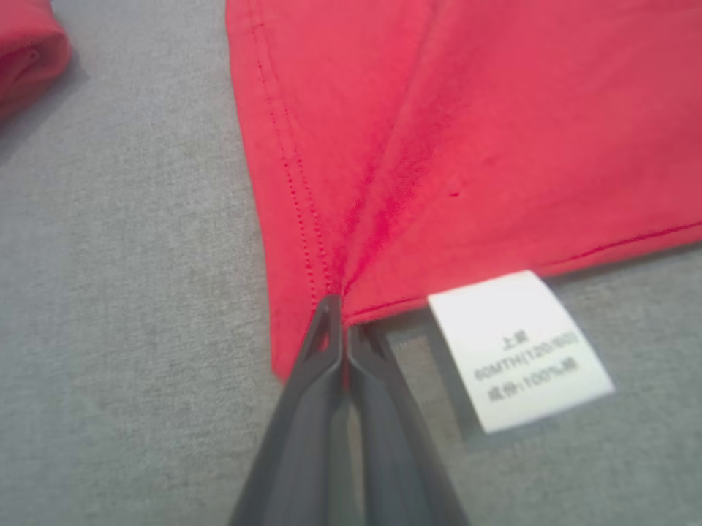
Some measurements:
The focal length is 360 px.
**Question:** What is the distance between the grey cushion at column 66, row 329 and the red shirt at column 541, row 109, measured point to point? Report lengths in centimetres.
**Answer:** 17.0cm

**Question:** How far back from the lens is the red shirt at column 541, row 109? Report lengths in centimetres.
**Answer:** 11.7cm

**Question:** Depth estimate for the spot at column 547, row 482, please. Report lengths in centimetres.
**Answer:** 8.6cm

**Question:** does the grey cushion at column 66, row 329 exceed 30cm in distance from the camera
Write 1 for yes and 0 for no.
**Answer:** 0

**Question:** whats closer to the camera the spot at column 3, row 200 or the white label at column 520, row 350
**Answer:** the white label at column 520, row 350

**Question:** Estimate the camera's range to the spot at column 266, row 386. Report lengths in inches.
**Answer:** 3.9in

